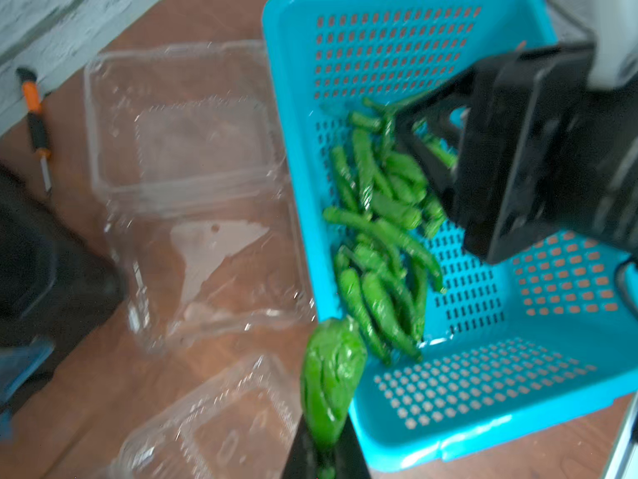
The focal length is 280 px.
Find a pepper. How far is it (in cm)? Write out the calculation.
Pixel: (379, 301)
Endpoints: (363, 274), (409, 356)
Size in pixels = √((409 − 363)² + (356 − 274)²) = 94 px
Actual size ≈ 8.8 cm
Distance = focal length × actual size ÷ size in pixels = 280 × 8.8 ÷ 94 = 26.2 cm
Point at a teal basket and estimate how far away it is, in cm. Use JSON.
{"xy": [537, 347], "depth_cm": 26.4}
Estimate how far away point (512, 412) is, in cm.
19.4
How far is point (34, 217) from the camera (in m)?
0.172
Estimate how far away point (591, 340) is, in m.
0.240
